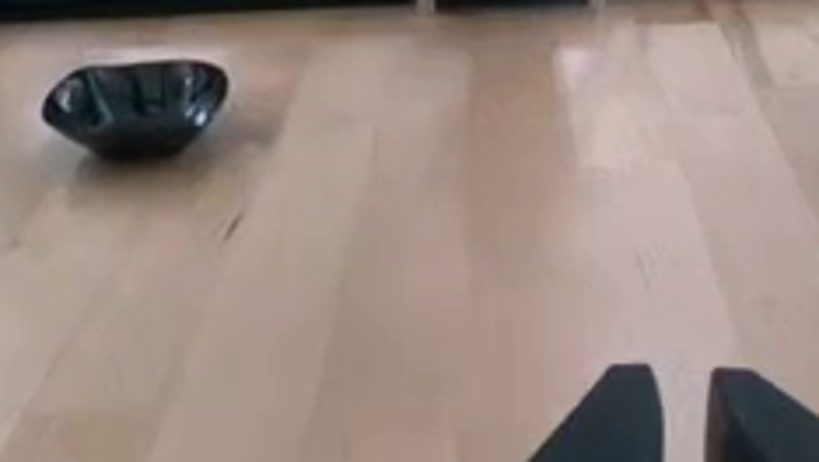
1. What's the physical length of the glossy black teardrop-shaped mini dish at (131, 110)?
83 millimetres
